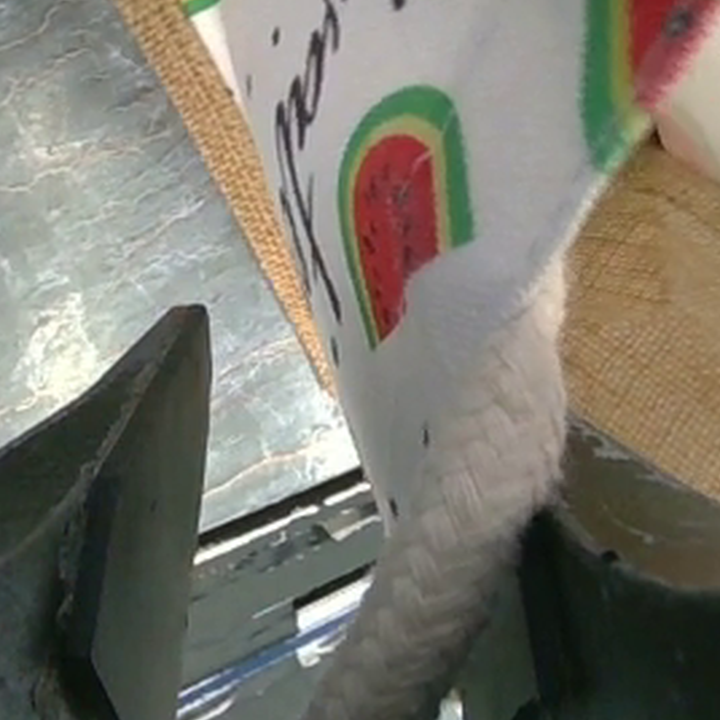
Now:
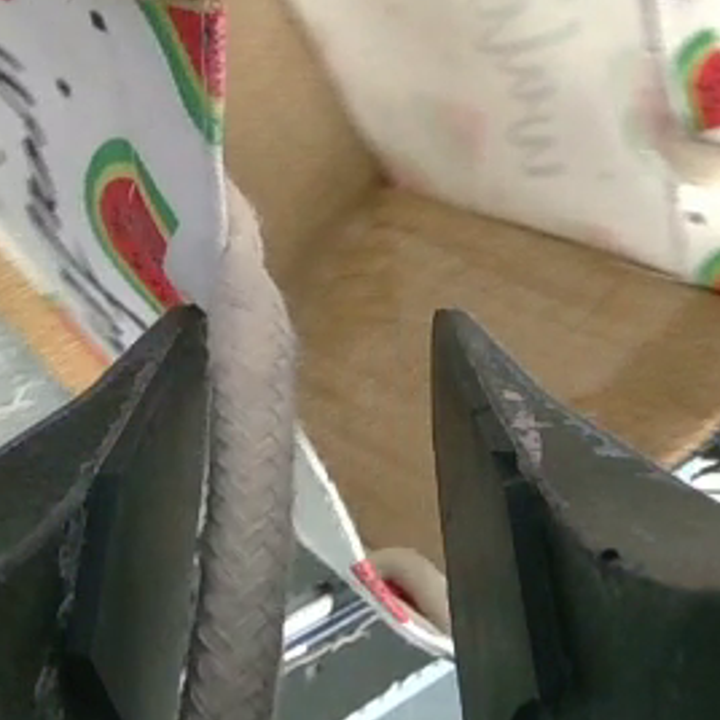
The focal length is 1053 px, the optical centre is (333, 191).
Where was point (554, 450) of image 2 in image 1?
on the gripper
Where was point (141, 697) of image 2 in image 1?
on the gripper
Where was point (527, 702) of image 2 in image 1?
on the gripper
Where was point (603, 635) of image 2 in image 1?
on the gripper
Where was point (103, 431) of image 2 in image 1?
on the gripper
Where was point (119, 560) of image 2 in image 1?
on the gripper
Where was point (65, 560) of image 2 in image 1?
on the gripper
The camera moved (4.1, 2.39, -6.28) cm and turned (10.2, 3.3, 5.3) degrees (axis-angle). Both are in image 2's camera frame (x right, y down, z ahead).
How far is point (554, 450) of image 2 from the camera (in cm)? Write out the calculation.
Same point in image 1: it moves with the camera, so can't triangulate
Depth ~ 9.3 cm
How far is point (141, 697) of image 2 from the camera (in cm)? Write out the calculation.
Same point in image 1: it moves with the camera, so can't triangulate
Depth ~ 8.9 cm
